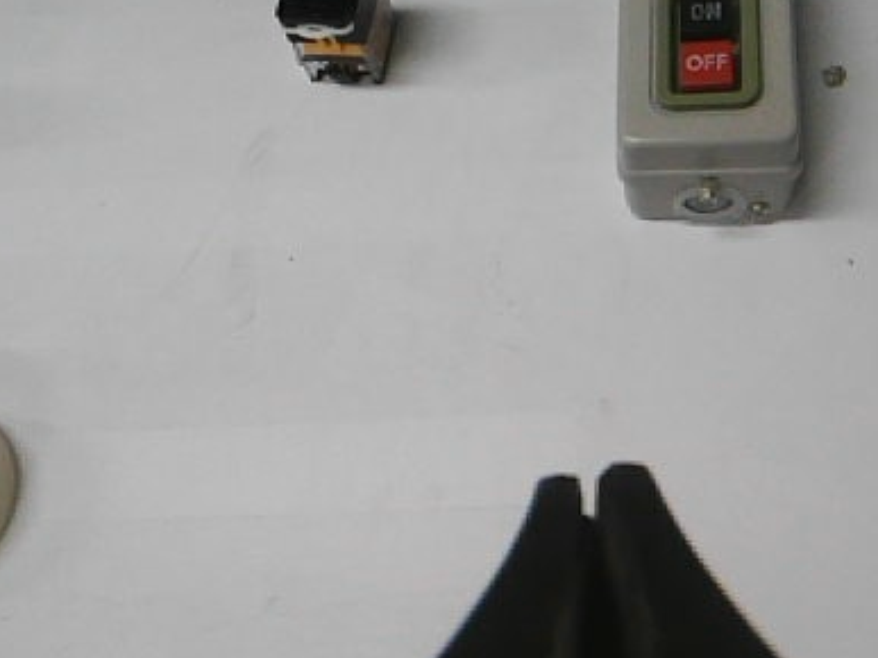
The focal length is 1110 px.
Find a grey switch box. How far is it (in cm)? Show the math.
Location: (708, 119)
Opposite edges: (620, 65), (795, 65)
Size in pixels = 795 - 620 = 175 px
Real size ≈ 5.6 cm
Distance from the camera = focal length × real size / size in pixels = 1110 × 5.6 / 175 = 35.5 cm
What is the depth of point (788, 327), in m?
0.37
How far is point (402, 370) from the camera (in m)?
0.37
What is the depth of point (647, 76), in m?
0.36
